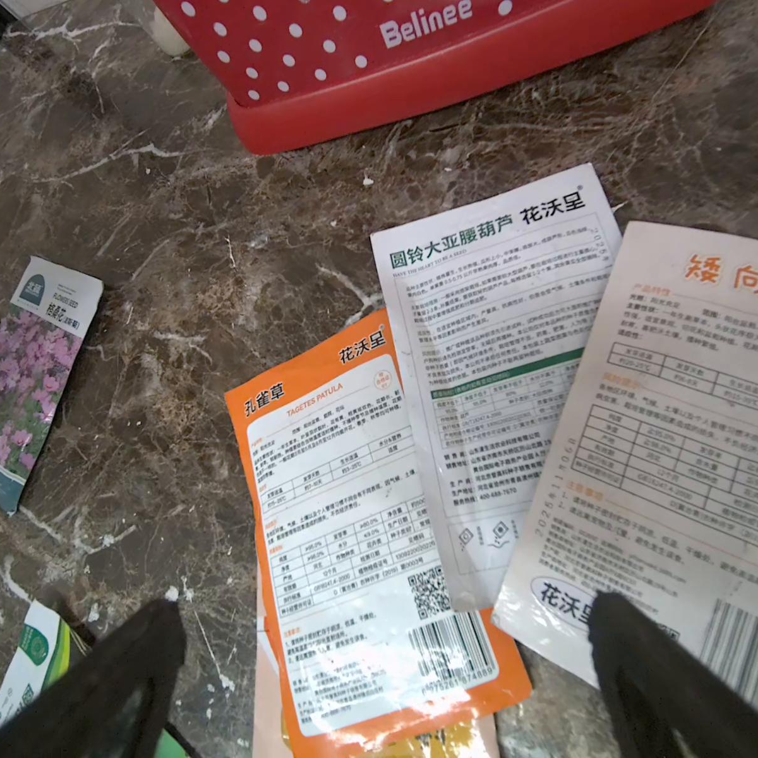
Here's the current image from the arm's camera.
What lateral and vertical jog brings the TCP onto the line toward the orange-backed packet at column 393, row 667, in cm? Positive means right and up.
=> 0.3, -9.3
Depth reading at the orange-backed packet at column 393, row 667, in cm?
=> 17.7
